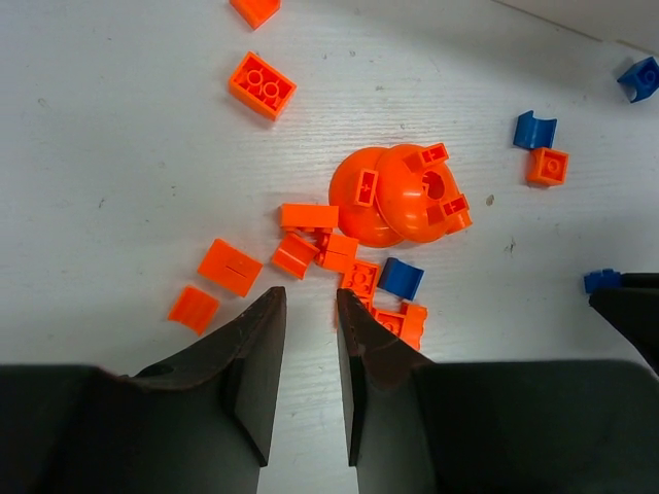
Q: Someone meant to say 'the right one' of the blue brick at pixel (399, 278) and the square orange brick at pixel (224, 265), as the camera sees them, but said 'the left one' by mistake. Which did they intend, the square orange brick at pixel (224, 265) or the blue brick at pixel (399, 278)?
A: The blue brick.
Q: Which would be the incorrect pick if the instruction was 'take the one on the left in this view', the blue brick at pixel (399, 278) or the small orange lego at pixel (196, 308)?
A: The blue brick.
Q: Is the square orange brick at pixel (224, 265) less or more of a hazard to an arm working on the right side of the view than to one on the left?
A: Less.
